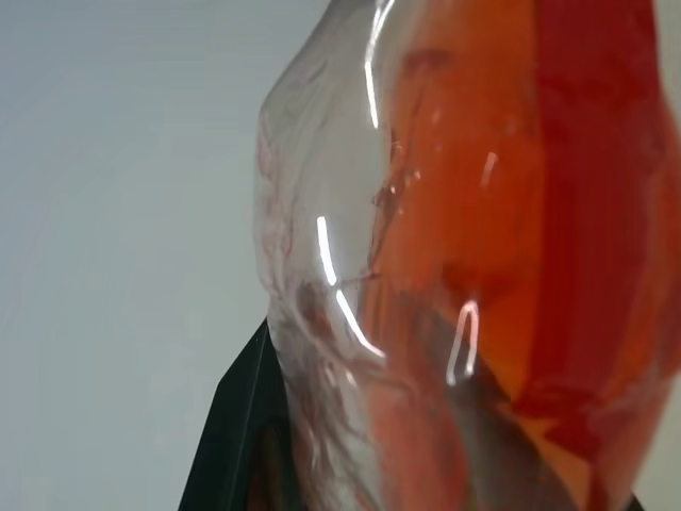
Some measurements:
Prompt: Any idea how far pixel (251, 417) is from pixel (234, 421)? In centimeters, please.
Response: About 0.3 cm, straight-line.

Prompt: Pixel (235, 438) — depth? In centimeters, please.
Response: Somewhere near 6.4 cm.

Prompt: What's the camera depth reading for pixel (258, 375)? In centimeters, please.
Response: Roughly 7.2 cm from the viewpoint.

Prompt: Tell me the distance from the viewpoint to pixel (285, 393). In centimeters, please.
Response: Roughly 7.6 cm.

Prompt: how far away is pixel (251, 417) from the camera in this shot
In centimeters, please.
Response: I'd estimate 6.7 cm.

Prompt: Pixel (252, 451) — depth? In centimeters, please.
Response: About 6.4 cm from the camera.

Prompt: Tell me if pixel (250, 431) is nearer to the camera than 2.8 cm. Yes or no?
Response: no

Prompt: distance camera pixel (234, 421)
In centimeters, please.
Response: It's about 6.6 cm away.

